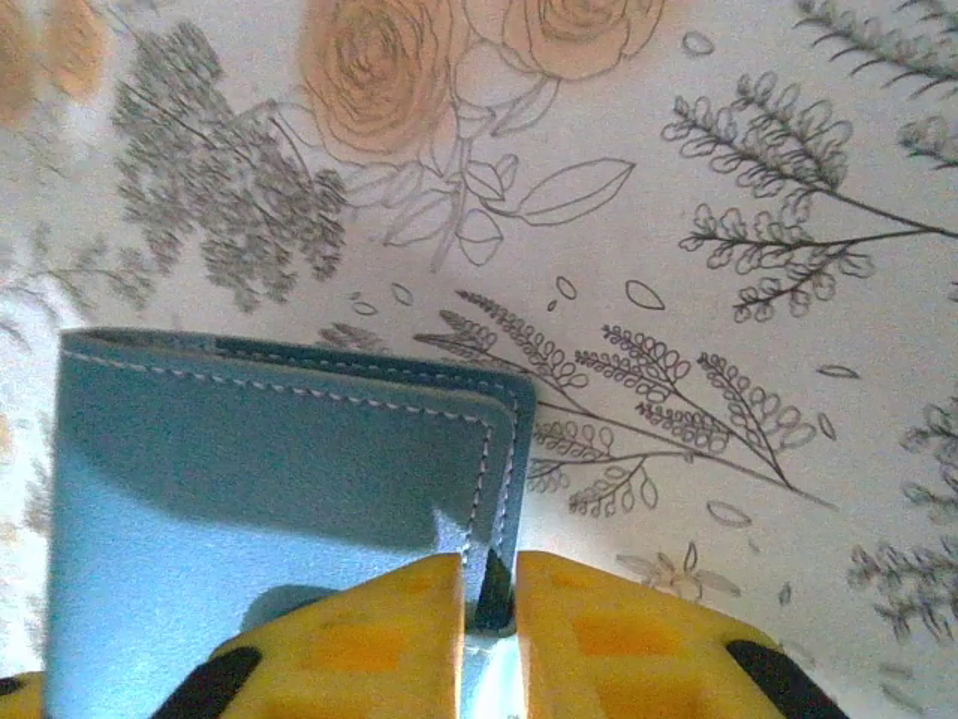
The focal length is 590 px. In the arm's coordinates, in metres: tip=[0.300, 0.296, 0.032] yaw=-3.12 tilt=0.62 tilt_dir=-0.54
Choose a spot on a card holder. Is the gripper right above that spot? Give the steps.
Card holder: at (244, 478)
Where the gripper would land: (499, 574)
Gap right in the image ≈ -0.034 m
Gap up in the image ≈ 0.018 m
Image right, in the arm's axes = (cos(yaw), sin(yaw)) = (cos(-3.12), sin(-3.12)) = (-1.000, -0.022)
Image up, in the arm's axes = (-sin(yaw), cos(yaw)) = (0.022, -1.000)
Move = gap right × image right + gap up × image up = -0.034 × (-1.000, -0.022) + 0.018 × (0.022, -1.000) = (0.034, -0.017) m
Target = tip + move = (0.300, 0.296) + (0.034, -0.017) = (0.334, 0.279) m
Distance to move = √(0.034² + (-0.017)²) = 0.038 m
Lined up (within 0.02 m)? 0.038 ≥ 0.02, so no
